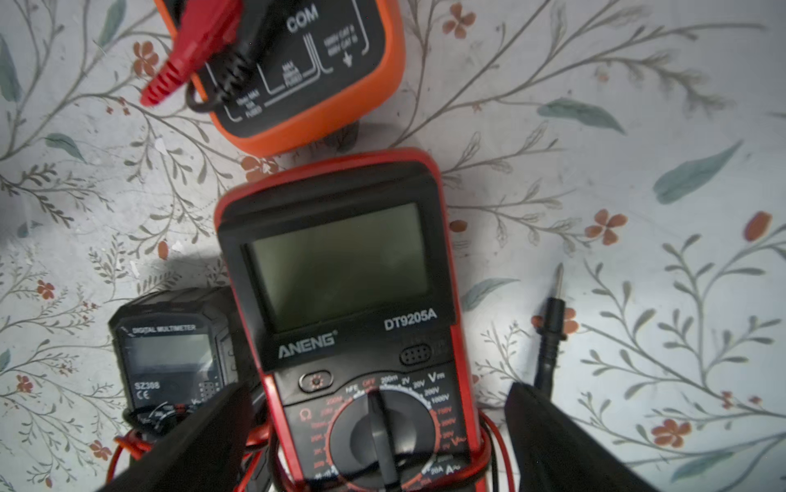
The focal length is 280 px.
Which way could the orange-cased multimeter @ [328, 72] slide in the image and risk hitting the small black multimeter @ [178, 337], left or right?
left
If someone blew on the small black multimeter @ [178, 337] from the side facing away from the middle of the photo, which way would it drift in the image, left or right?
right
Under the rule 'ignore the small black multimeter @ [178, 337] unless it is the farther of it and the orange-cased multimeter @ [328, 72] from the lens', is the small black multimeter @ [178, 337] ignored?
no
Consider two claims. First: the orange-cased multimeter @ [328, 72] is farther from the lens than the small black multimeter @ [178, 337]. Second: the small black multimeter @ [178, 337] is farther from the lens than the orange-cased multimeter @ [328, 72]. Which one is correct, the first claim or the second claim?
the second claim
